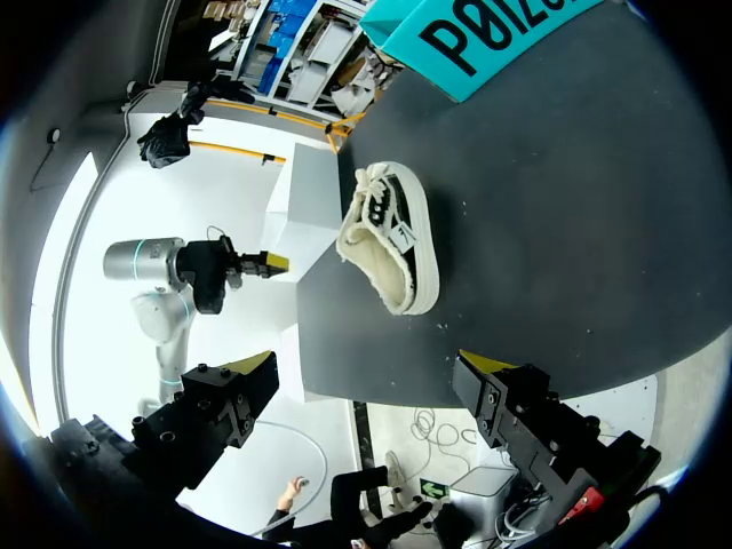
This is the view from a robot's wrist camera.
Depth estimate for the spot at [342, 458], please. Reply in plain English.
The camera is 57.9 inches from the spot at [342, 458].
How far is the spot at [304, 324] from me, looking through this camera? Reply in plain English.
Looks like 29.6 inches.
nearer the camera? the spot at [554, 317] or the spot at [413, 248]
Reply in plain English.
That would be the spot at [554, 317].
